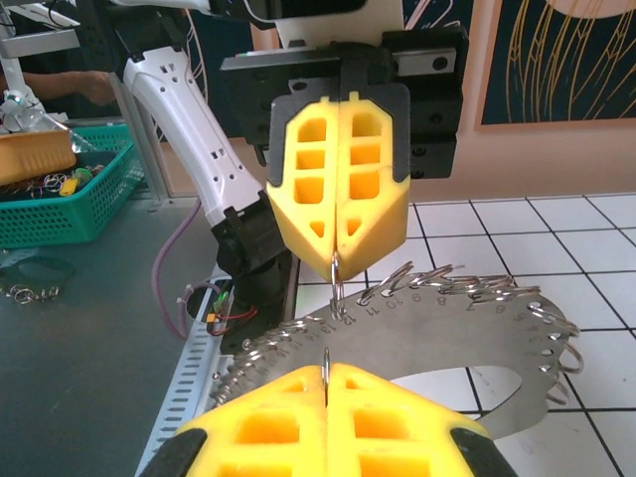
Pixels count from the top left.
please estimate depth for point (197, 357)
(in cm) Return JSON.
=> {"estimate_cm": 47.0}
Estimate depth: point (60, 448). (in cm) Return JSON.
=> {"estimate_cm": 39.2}
In terms of distance to the camera, which is greater: point (73, 208) or point (286, 383)? Return JSON.
=> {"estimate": "point (73, 208)"}
How far would I have to move to get from point (197, 357) to point (73, 208) in a straight line (cm)? Return JSON.
=> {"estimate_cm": 35.0}
Which is closer: point (511, 74), point (617, 295)? Return JSON.
=> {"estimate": "point (617, 295)"}
Judge whether point (27, 159) lies more than 80 cm away from the camera. Return JSON.
=> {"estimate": false}
Next, the distance between point (60, 448) and point (286, 383). (in cm) Return JSON.
=> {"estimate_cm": 44.0}
